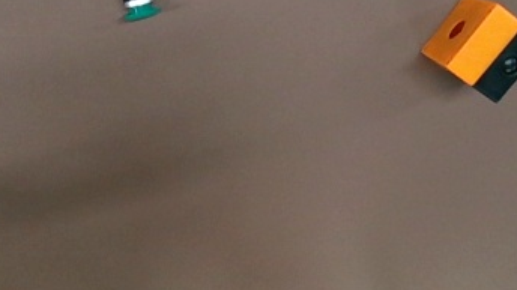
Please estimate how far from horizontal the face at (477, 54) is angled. 4 deg.
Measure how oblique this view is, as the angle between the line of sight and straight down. 22 deg.
